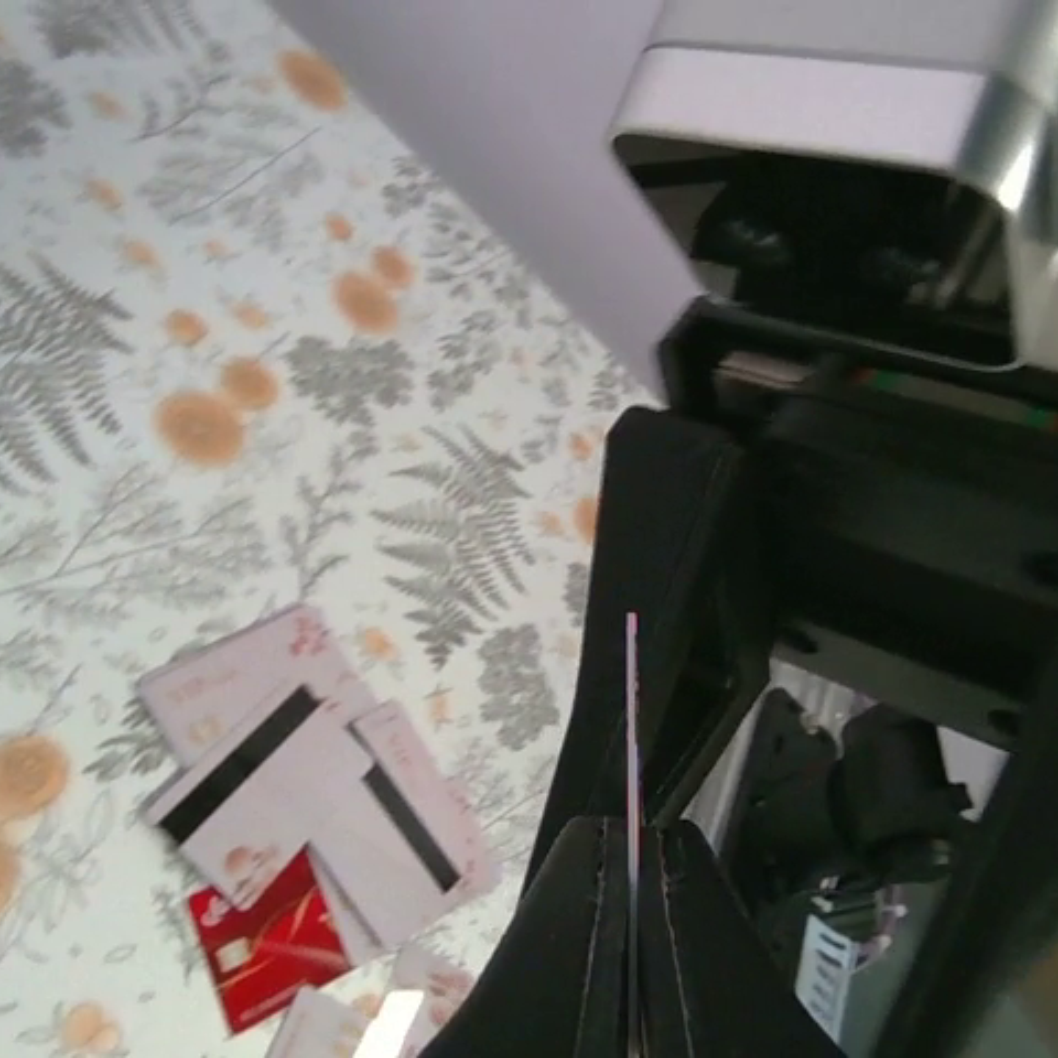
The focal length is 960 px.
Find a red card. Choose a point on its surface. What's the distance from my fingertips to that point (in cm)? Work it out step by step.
Where the fingertips would meet: pixel (635, 871), depth ~ 9.5 cm
Red card: pixel (272, 946), depth ~ 37.1 cm
Forward = object depth - fingertip depth = 37.1 - 9.5 = 27.6 cm
Right of the fingertips ~ -13.7 cm
Down from the fingertips ~ 13.0 cm
Distance = sqrt(forward**2 + right**2 + down**2) = sqrt(27.6**2 + (-13.7)**2 + 13.0**2) = 33.4 cm
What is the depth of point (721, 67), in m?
0.10
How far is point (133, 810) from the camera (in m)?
0.36
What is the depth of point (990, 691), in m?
0.15
